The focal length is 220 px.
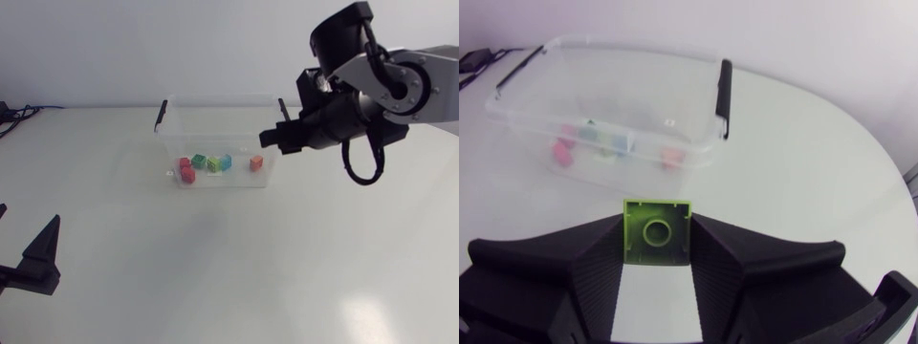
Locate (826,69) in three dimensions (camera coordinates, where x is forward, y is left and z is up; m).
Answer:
(0.478, -0.406, 0.280)

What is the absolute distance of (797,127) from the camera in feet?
1.48

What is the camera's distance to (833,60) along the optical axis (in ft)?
1.47

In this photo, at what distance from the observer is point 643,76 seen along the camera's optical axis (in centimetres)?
32.4

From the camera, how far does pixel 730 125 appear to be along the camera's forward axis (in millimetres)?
426

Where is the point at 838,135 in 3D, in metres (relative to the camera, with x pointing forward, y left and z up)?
(0.462, -0.396, 0.087)

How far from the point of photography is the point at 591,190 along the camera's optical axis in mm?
321

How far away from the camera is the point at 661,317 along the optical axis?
0.781 ft

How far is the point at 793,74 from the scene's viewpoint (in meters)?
0.53

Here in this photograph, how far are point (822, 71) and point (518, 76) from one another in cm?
69.9

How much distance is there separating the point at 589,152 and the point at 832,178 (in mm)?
452

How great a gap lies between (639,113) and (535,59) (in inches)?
8.72

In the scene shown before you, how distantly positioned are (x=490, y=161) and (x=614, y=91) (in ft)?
1.03

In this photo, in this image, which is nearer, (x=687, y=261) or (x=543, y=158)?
(x=687, y=261)

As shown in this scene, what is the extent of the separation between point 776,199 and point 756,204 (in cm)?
4.1

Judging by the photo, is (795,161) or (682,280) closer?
(682,280)

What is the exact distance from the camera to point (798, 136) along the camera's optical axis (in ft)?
1.43

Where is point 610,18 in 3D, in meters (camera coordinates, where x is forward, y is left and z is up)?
(0.477, 0.208, 0.438)

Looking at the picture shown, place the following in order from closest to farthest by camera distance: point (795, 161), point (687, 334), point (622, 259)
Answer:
point (622, 259) → point (687, 334) → point (795, 161)

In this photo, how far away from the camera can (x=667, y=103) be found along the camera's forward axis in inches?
14.62

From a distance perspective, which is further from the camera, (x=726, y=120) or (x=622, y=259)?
(x=726, y=120)

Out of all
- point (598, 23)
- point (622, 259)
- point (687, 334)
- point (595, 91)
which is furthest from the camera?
point (598, 23)

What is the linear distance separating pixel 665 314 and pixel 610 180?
0.21 m
